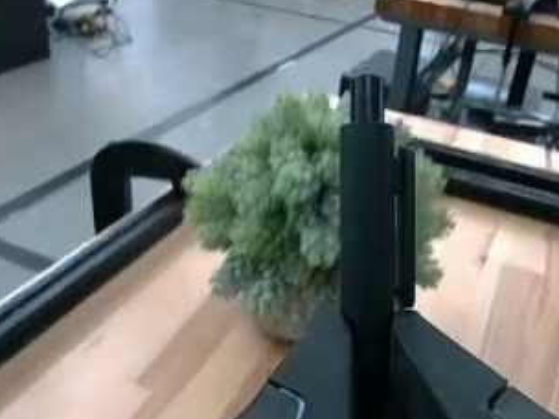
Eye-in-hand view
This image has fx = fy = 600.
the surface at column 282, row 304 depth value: 31 centimetres
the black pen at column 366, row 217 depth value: 10 centimetres
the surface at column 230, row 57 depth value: 370 centimetres
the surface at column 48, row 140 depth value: 259 centimetres
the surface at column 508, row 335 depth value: 38 centimetres
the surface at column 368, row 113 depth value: 10 centimetres
